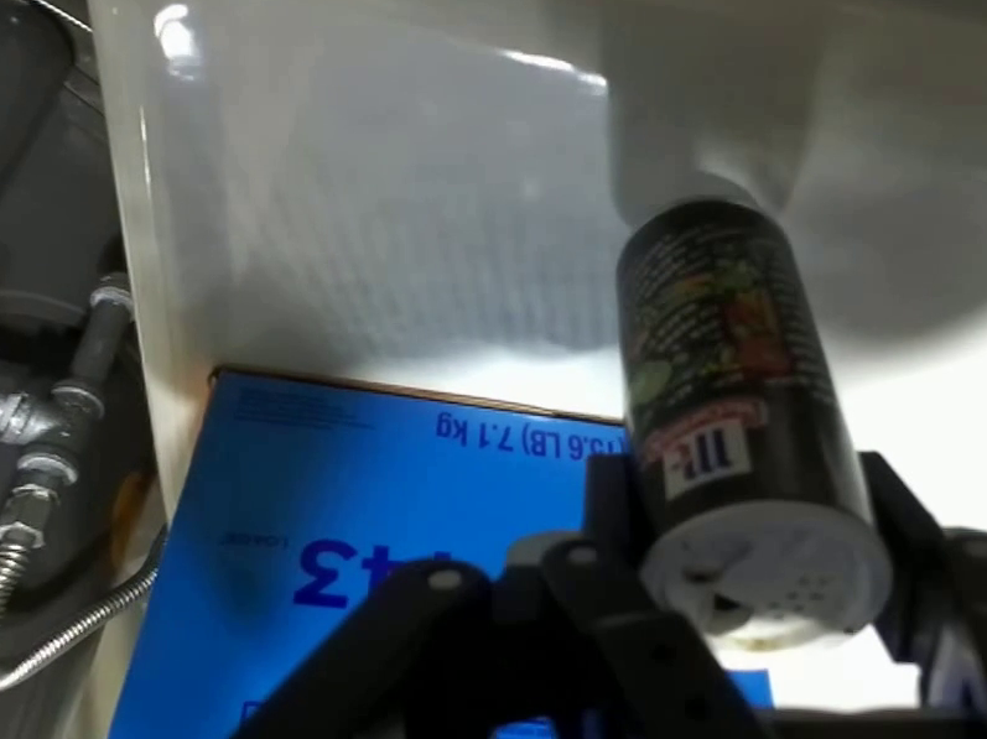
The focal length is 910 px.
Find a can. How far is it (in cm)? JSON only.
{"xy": [767, 561], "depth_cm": 14.0}
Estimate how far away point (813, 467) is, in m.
0.140
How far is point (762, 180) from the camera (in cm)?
21.4
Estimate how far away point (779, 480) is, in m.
0.137
